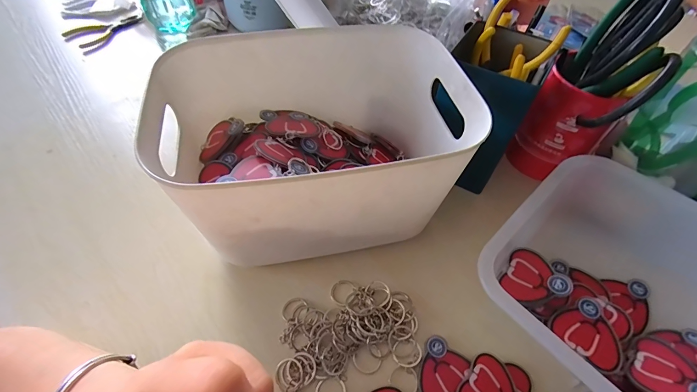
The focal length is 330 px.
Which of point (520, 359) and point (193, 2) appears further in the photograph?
point (193, 2)

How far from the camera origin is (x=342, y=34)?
0.321 m

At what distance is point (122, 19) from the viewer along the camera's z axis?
0.610m

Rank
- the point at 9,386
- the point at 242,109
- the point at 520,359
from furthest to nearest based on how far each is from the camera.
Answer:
1. the point at 242,109
2. the point at 520,359
3. the point at 9,386

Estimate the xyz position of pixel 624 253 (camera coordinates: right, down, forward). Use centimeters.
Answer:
(26.1, 5.5, 31.6)

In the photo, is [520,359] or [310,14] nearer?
[520,359]

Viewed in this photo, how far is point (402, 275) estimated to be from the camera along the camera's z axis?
331 millimetres

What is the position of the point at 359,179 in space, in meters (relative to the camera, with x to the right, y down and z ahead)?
(0.007, -0.011, 0.223)

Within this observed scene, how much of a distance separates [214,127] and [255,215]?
162 mm

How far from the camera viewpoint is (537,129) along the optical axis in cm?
37.8

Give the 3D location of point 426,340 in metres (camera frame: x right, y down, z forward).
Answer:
(0.069, 0.128, 0.295)

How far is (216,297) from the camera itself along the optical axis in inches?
12.87

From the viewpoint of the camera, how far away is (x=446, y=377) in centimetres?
27.6

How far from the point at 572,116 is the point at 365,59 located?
0.722ft

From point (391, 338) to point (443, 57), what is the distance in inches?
10.13

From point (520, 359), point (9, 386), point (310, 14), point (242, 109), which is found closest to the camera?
point (9, 386)

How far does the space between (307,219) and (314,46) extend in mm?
174

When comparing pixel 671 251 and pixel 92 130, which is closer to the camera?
pixel 671 251

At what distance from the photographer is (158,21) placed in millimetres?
585

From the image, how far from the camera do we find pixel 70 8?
641 mm

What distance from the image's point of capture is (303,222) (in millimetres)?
257

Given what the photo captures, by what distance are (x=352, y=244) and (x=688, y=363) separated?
0.276m

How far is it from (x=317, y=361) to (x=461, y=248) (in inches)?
7.28
